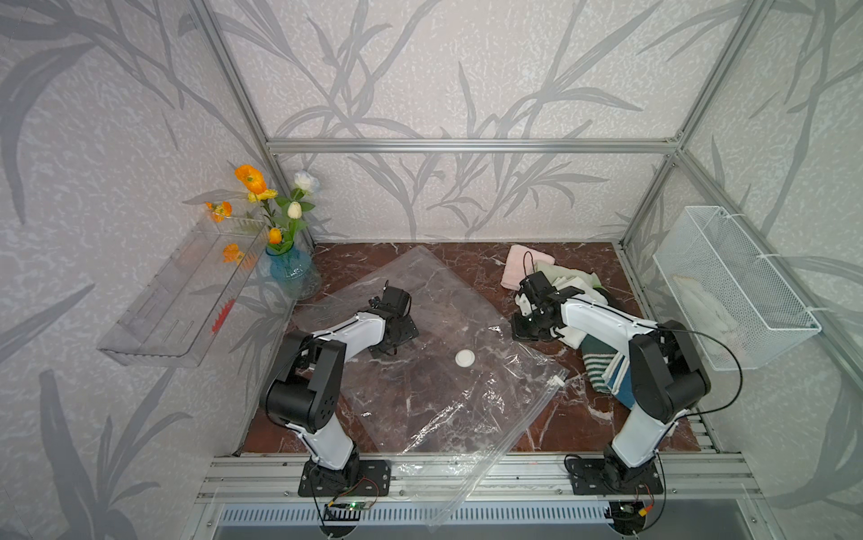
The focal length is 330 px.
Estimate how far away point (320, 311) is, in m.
1.084
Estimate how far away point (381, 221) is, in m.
1.211
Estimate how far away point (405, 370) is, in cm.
92.3
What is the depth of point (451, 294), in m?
1.086
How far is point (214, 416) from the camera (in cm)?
78.6
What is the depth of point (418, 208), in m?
1.165
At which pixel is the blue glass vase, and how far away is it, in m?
(292, 271), 0.988 m
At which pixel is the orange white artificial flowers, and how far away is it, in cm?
(285, 212), 91.1 cm
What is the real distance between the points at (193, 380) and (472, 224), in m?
0.906
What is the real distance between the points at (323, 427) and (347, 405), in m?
0.390
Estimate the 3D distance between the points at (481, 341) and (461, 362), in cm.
9.4
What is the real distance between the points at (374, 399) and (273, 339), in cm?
41.5
